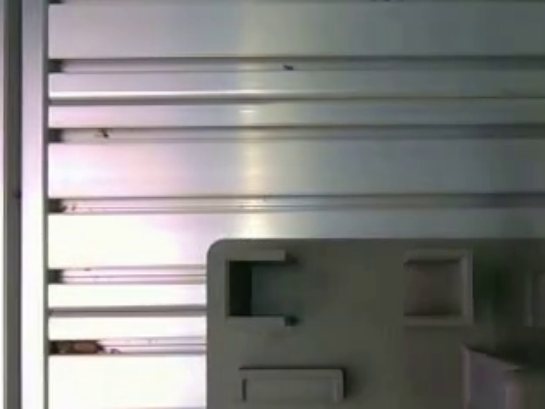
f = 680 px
The surface at <112, 397> lies at roughly 38.8 centimeters from the camera.
The distance between the lens and the surface at <206, 64> is 40.7 centimeters.
The surface at <188, 194> is at a depth of 39.8 centimeters.
